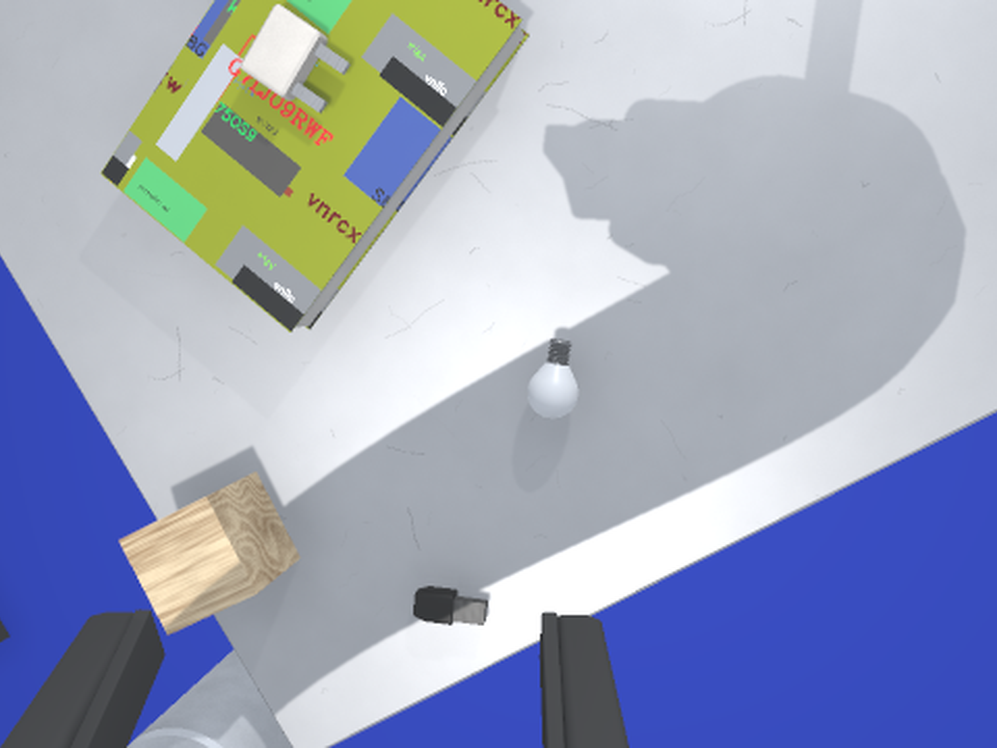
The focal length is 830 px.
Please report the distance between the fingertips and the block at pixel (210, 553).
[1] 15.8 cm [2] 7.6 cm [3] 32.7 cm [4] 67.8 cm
[3] 32.7 cm
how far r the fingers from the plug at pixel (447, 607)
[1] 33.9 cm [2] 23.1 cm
[1] 33.9 cm
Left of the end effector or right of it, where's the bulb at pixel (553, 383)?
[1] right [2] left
[1] right
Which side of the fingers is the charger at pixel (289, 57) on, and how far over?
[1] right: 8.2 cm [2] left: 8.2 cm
[2] left: 8.2 cm
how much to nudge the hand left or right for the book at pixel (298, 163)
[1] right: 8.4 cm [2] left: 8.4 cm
[2] left: 8.4 cm
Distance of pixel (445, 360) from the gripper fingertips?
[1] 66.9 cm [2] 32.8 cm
[2] 32.8 cm
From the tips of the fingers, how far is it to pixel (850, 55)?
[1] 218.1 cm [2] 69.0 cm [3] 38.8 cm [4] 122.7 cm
[3] 38.8 cm
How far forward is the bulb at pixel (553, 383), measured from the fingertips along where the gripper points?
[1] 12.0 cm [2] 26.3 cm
[2] 26.3 cm
